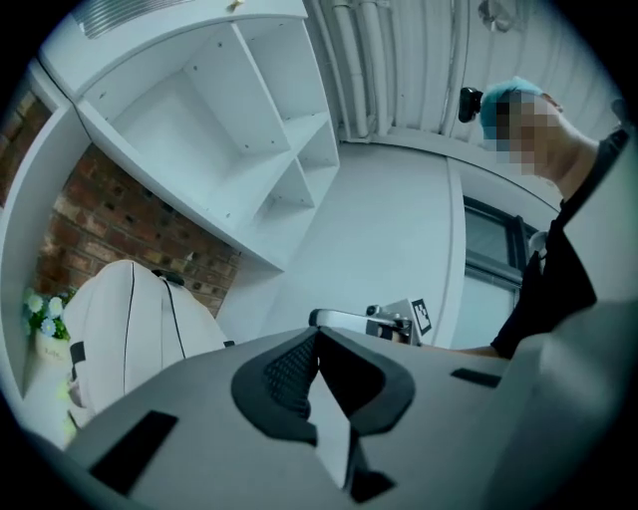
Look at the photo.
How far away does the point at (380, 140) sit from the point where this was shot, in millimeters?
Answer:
~1171 millimeters
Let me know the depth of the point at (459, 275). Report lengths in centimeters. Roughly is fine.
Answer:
~67 centimeters
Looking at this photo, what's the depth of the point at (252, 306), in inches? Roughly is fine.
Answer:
~23 inches
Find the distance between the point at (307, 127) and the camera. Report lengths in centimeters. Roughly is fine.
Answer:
~47 centimeters
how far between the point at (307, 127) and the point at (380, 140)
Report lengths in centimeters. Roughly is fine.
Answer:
~111 centimeters
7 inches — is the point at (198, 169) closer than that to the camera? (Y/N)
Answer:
N
